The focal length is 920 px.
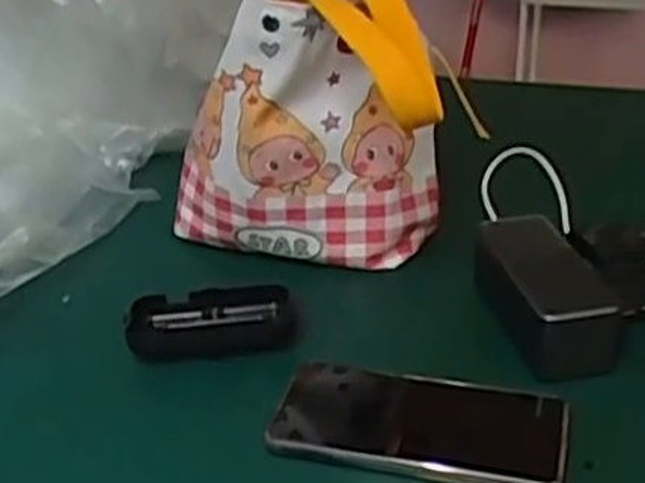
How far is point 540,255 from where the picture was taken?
1.998 ft

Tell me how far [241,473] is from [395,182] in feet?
0.765

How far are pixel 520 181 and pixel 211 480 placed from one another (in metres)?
0.328

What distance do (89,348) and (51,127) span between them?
0.262 m

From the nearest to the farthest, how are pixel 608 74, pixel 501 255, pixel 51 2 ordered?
pixel 501 255 → pixel 51 2 → pixel 608 74

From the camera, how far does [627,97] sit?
3.229ft

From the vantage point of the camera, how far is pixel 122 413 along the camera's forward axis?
24.74 inches

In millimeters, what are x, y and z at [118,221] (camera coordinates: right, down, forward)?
(-166, -16, 748)

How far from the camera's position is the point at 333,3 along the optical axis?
0.566 metres

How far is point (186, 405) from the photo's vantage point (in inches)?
24.66

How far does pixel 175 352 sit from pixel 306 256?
137 millimetres

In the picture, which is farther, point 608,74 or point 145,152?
point 608,74

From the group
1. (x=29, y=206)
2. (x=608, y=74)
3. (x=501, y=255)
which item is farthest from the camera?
(x=608, y=74)

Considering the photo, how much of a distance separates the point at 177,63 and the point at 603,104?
0.475 metres

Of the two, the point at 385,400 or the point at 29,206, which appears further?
the point at 29,206

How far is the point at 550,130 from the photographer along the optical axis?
1052 mm

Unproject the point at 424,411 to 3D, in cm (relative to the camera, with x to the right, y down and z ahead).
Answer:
(7.9, 13.3, 70.9)

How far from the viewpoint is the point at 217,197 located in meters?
0.673

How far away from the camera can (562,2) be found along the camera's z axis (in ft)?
5.814

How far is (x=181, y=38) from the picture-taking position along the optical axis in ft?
2.562

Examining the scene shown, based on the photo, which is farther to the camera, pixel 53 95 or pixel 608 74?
pixel 608 74

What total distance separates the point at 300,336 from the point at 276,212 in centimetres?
10.5

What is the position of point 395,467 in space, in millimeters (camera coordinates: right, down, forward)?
(40, 122, 491)
